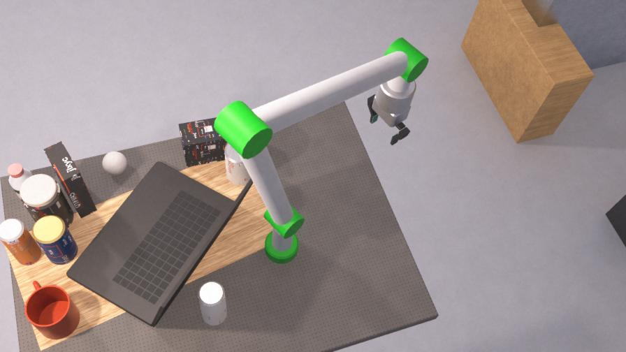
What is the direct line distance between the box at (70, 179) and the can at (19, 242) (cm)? 16 cm
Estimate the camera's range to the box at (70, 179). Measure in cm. 134 cm
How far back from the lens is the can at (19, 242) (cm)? 132 cm
